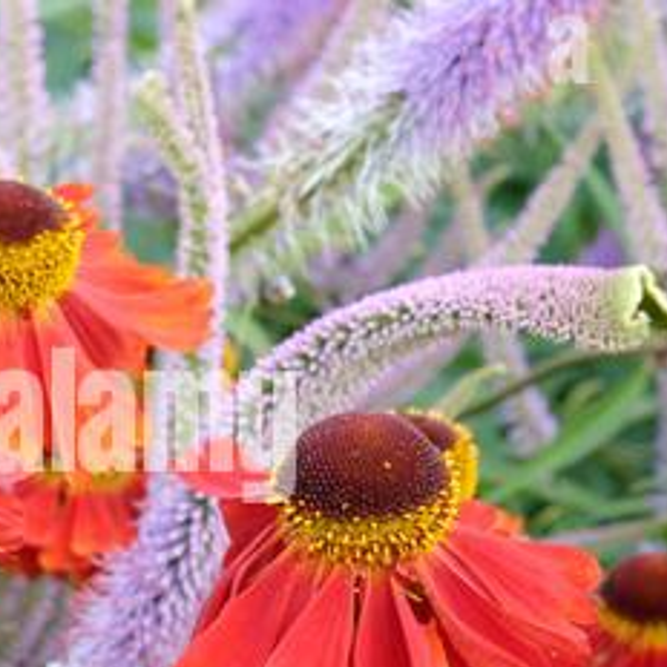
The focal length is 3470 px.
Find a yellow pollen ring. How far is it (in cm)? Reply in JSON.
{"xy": [375, 530], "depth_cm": 37.5}
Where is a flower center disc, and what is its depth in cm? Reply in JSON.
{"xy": [369, 490], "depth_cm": 37.3}
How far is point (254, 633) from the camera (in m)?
0.371
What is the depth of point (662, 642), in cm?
45.2
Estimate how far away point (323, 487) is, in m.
0.376
